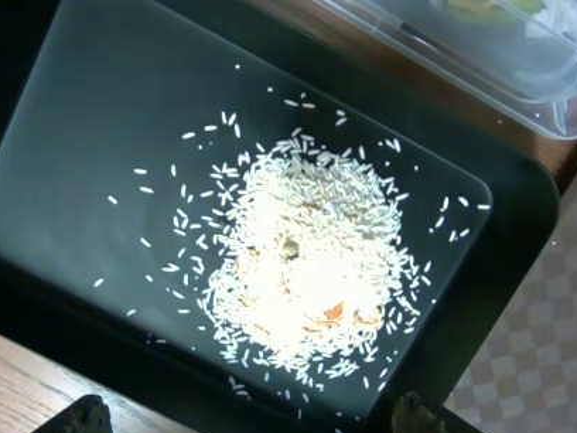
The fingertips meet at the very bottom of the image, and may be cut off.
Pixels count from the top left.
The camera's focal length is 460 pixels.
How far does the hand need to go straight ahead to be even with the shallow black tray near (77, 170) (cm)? ~16.8 cm.
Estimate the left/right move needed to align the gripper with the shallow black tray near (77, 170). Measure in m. 0.091 m to the left.
